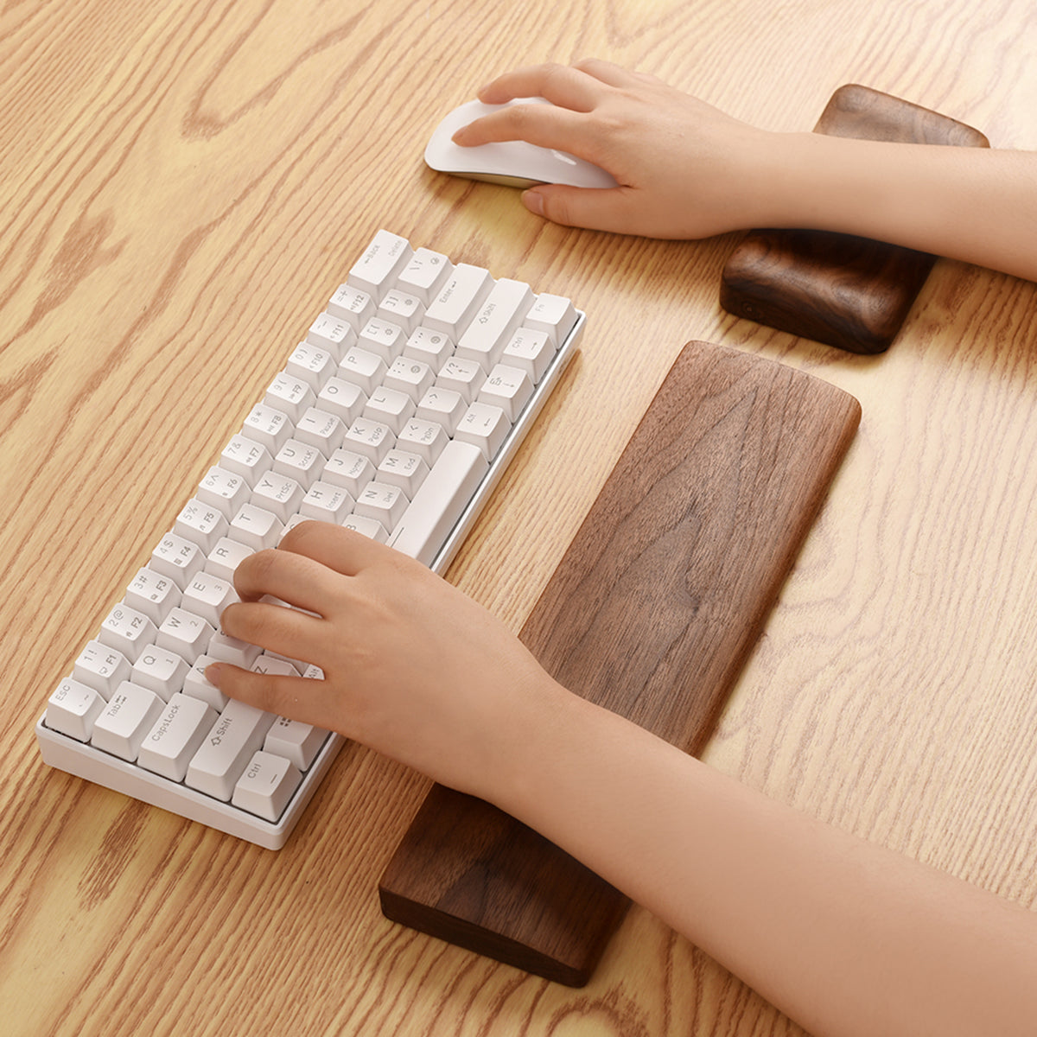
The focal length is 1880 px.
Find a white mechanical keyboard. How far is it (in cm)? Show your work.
Position in the image: (297, 458)
Endpoints: (119, 790), (488, 276)
Size in the image = √((488 - 119)² + (790 - 276)²) = 633 px
Real size ≈ 27.1 cm
Distance from the camera = focal length × real size / size in the image = 1880 × 27.1 / 633 = 80.5 cm
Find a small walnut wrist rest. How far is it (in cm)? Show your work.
Position in the image: (639, 638)
Endpoints: (467, 944), (789, 368)
Size in the image = √((789 - 467)² + (944 - 368)²) = 660 px
Real size ≈ 27.4 cm
Distance from the camera = focal length × real size / size in the image = 1880 × 27.4 / 660 = 78.0 cm
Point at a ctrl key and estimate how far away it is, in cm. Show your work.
Position in the image: (266, 785)
Endpoints: (244, 809), (289, 761)
Size in the image = √((289 - 244)² + (809 - 761)²) = 66 px
Real size ≈ 2.5 cm
Distance from the camera = focal length × real size / size in the image = 1880 × 2.5 / 66 = 71.2 cm
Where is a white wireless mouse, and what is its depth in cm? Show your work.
Position in the image: (508, 155)
Endpoints: (431, 136), (613, 181)
Size in the image = √((613 - 431)² + (181 - 136)²) = 187 px
Real size ≈ 9.4 cm
Distance from the camera = focal length × real size / size in the image = 1880 × 9.4 / 187 = 94.5 cm
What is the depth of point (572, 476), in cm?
83.9
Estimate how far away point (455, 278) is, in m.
0.87
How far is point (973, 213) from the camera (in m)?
0.88
